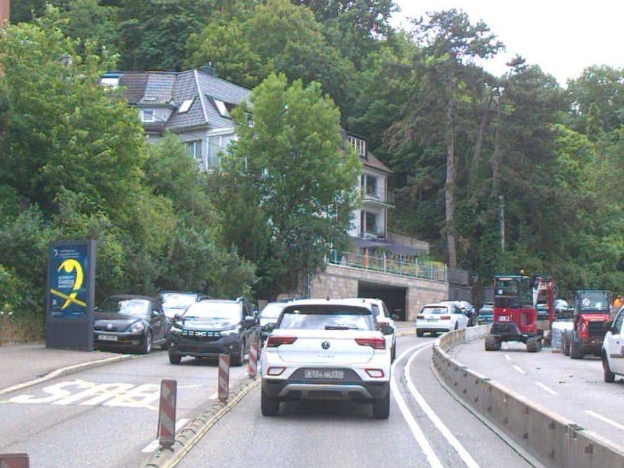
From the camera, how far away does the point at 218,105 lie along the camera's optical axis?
7826 cm

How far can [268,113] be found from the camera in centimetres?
5749

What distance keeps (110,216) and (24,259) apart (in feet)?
23.7

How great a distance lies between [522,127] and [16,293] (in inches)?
2255

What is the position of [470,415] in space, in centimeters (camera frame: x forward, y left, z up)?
(1533, -227, -247)

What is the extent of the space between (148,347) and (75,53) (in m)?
10.2

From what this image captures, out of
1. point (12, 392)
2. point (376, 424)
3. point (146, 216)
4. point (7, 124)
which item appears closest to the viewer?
point (376, 424)

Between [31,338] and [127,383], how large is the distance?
1101 centimetres

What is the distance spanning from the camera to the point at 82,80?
34.5 meters

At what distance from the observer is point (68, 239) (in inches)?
1194

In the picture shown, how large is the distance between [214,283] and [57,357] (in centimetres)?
2372

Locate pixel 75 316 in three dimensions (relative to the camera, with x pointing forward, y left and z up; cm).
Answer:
(2686, 586, -195)

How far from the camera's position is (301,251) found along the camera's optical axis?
185 feet

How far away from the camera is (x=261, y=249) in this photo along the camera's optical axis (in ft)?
167

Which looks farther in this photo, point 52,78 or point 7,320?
point 52,78

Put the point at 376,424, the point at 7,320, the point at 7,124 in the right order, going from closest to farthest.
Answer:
the point at 376,424 → the point at 7,320 → the point at 7,124

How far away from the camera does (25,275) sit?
30122mm

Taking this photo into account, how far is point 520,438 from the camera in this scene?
12233 millimetres

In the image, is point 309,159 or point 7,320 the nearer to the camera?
point 7,320

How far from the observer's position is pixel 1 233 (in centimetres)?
2858

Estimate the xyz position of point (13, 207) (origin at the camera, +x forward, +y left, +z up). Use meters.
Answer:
(32.04, 8.77, 0.73)

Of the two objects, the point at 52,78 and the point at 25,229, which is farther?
the point at 52,78

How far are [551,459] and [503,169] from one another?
7066 cm
